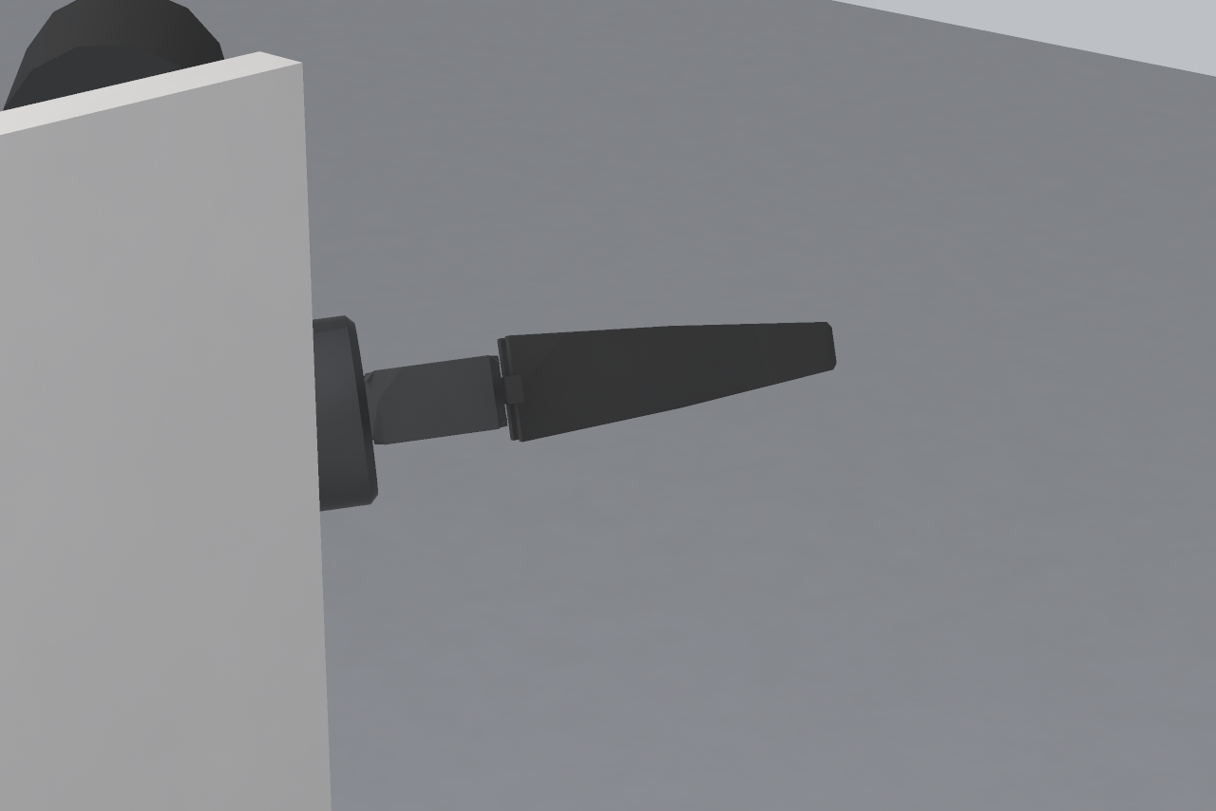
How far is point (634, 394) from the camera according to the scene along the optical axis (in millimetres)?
890

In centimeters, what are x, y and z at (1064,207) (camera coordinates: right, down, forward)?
(80.9, -35.1, 449.8)

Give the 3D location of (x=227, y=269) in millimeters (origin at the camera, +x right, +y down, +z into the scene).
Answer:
(-116, -42, 774)

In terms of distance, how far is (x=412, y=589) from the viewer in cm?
306.4

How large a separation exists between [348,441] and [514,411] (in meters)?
0.075

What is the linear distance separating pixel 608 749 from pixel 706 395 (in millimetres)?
1852

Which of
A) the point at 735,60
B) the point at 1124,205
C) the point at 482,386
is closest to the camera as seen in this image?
the point at 482,386

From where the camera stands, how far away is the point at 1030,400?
11.965ft

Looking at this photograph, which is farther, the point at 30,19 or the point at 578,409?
the point at 30,19

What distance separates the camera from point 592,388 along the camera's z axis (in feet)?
2.911

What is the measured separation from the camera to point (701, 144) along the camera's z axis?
484.9cm

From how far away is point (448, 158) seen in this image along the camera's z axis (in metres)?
4.753

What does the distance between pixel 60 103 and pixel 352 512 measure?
8.385 ft

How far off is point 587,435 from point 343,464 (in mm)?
2642

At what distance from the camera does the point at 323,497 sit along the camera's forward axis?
0.882 m

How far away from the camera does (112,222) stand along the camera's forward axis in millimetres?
736

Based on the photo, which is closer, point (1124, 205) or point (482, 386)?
point (482, 386)

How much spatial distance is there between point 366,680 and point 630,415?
2003 millimetres

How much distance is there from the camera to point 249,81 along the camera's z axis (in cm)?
76.1

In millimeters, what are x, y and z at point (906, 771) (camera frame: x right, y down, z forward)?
(315, 386, 2672)

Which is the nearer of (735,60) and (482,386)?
(482,386)

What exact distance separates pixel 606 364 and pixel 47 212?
0.774 feet

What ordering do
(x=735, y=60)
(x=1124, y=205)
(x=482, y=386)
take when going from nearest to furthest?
(x=482, y=386) < (x=1124, y=205) < (x=735, y=60)
